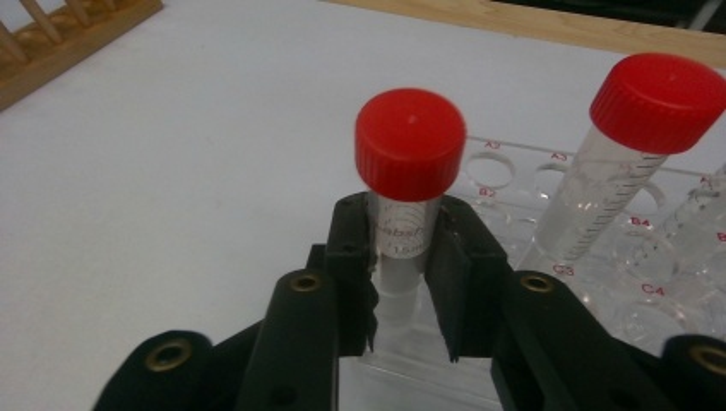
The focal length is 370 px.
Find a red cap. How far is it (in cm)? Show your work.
Position in the image: (410, 124)
Opposite edges: (407, 201), (412, 90)
Apparent size = sqrt((412 - 407)**2 + (201 - 90)**2) = 111 px
Physical size ~ 1.9 cm
Depth = focal length * physical size / apparent size = 370 * 1.9 / 111 = 6.3 cm
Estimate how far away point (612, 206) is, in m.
0.092
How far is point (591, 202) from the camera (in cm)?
9.5
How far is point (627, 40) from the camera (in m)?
0.336
